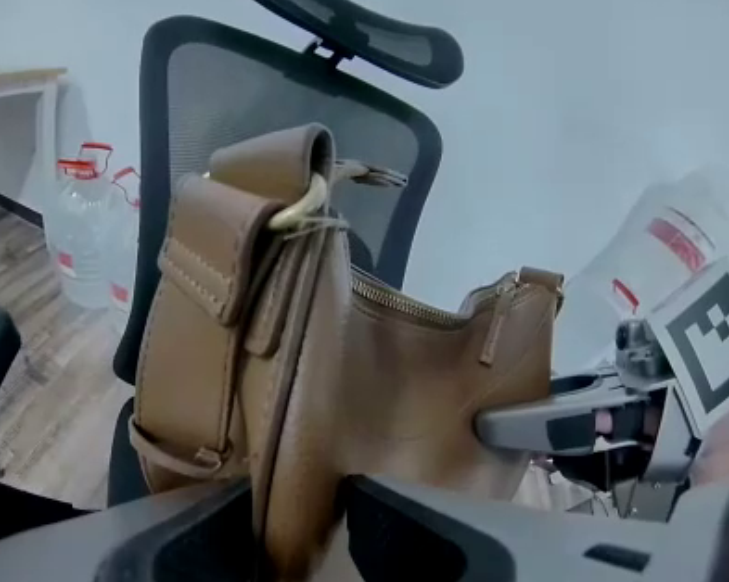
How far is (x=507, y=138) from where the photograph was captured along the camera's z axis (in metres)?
0.67

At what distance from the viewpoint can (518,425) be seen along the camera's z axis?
148mm

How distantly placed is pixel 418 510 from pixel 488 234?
0.82 meters

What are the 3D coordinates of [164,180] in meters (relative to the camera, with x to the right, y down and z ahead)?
(-0.243, -0.153, 0.295)

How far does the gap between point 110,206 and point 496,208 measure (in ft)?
3.35

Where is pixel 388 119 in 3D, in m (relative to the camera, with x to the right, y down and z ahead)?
(0.055, -0.323, 0.515)

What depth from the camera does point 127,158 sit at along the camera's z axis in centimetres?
61.7

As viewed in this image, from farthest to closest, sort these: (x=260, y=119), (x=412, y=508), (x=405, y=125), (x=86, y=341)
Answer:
(x=86, y=341), (x=405, y=125), (x=260, y=119), (x=412, y=508)

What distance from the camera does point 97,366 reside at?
0.57 meters

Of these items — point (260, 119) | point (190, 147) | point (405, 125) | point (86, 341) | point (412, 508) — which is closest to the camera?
point (412, 508)

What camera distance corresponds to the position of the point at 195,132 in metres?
0.32

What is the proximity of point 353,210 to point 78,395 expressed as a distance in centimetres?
86.1

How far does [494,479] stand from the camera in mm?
168

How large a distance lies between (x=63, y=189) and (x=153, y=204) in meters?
0.65

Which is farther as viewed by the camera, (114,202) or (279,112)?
(114,202)

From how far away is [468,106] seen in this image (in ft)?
2.11

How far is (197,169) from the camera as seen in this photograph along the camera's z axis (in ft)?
1.06

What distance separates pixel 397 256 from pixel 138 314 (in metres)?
0.43

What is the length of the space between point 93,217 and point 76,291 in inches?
11.73

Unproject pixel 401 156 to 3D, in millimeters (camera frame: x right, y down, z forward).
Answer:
(75, -253, 528)

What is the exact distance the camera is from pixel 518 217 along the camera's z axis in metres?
0.76

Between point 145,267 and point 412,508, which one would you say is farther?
point 145,267

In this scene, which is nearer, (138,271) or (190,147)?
(138,271)
